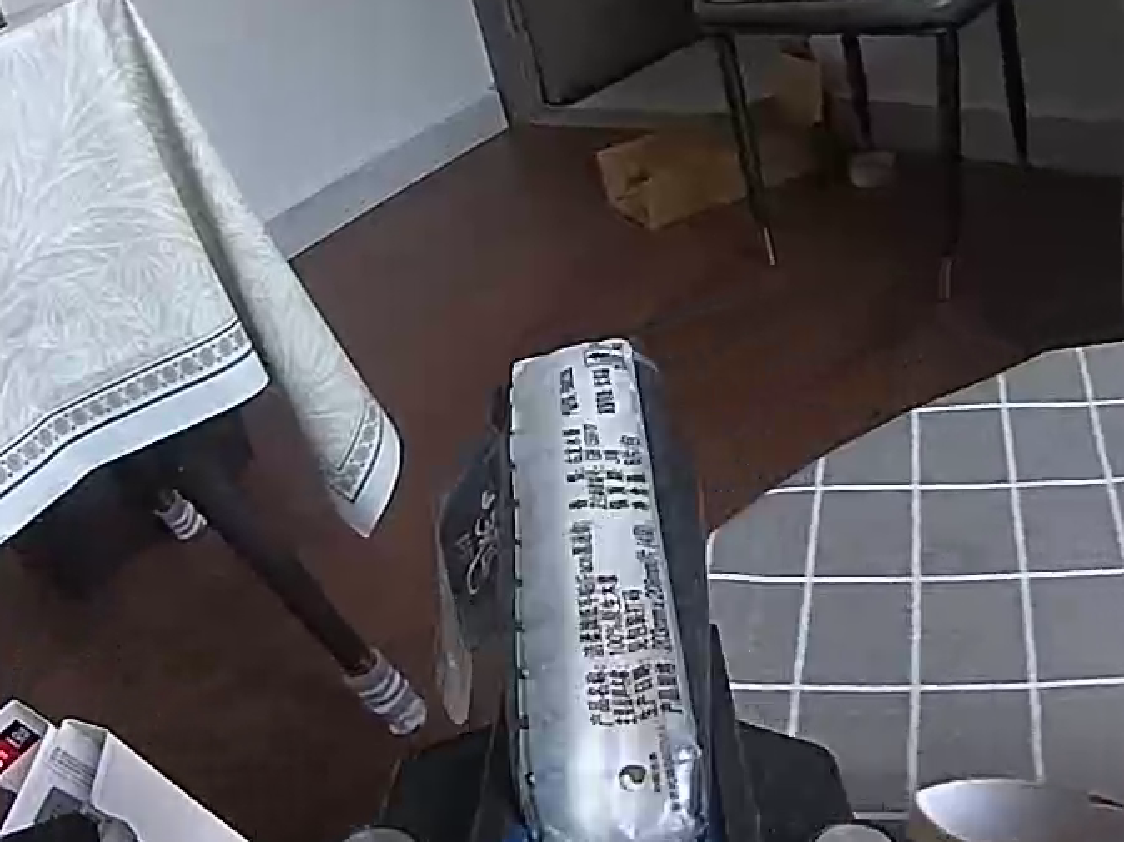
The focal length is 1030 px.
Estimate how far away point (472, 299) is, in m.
1.71
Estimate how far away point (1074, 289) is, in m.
1.32
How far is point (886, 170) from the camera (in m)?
1.73
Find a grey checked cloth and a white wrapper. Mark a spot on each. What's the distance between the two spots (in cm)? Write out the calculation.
Grey checked cloth: at (1054, 571), depth ≈ 27.8 cm
White wrapper: at (601, 676), depth ≈ 9.4 cm
Difference across the image ≈ 13.3 cm
Depth difference = 27.8 − 9.4 = 18.4 cm
Straight-line distance = √(difference across the image² + depth difference²) = √(13.3² + 18.4²) = 22.7 cm
